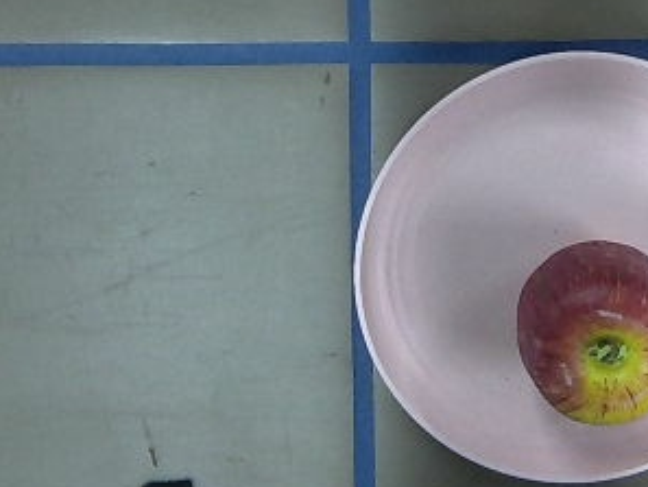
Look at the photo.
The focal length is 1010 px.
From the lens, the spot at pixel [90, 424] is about 0.518 meters away.
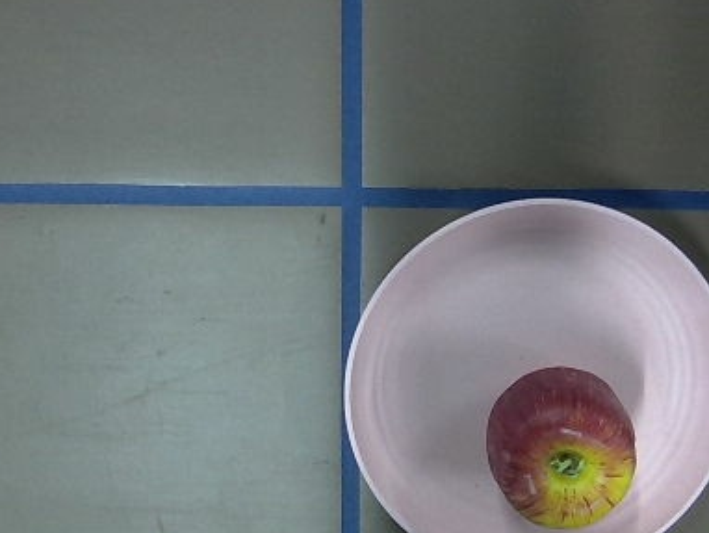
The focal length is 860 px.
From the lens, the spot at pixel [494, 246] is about 0.441 meters away.
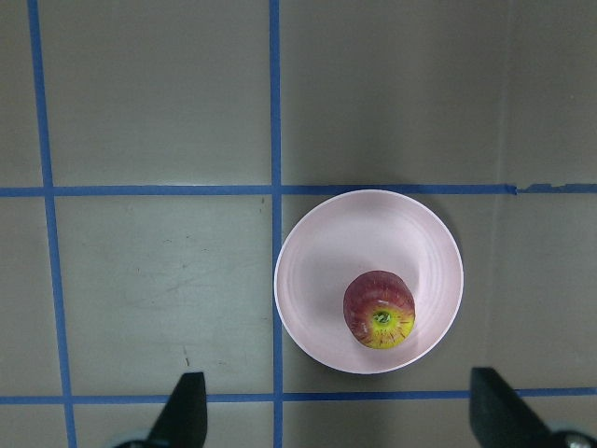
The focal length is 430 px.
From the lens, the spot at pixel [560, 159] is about 0.466 meters away.
